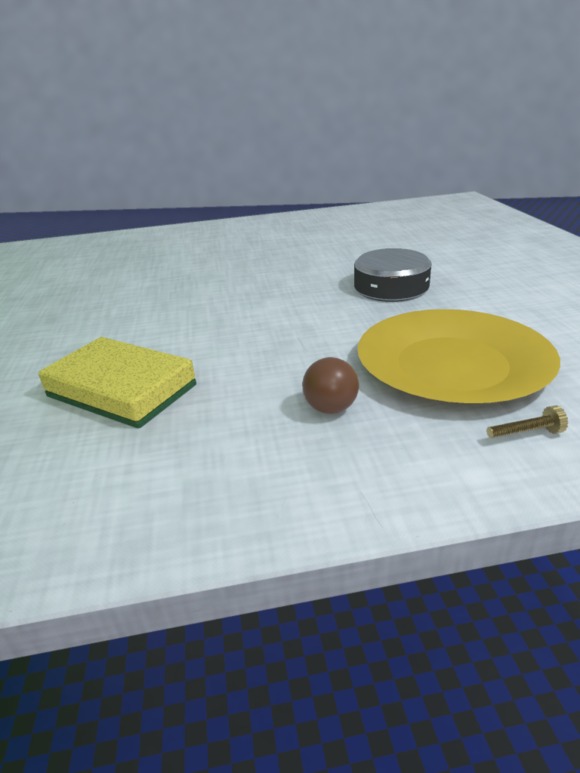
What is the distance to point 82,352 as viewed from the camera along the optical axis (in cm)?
45.3

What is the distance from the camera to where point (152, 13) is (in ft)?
10.150

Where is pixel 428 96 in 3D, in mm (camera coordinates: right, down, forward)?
(834, -1747, 3101)

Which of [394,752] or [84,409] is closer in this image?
[84,409]

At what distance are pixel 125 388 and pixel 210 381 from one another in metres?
0.076

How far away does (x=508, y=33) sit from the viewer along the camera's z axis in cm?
288.1

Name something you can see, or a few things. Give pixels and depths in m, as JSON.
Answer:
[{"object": "plate", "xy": [458, 355], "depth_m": 0.449}, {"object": "can", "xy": [392, 275], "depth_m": 0.544}]

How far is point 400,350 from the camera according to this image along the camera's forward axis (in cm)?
46.2

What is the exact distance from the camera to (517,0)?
2.797 m

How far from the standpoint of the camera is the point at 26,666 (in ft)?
2.916

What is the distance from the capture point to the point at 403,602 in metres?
0.946

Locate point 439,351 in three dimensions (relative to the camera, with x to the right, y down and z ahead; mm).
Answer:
(132, -31, 458)

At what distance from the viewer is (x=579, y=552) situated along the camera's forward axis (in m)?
1.014

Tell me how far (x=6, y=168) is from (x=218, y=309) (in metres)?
4.032

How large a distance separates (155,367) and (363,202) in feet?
11.008

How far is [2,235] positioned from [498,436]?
377.8cm

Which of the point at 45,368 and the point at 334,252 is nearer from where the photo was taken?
the point at 45,368

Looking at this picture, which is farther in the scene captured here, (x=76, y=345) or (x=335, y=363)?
(x=76, y=345)
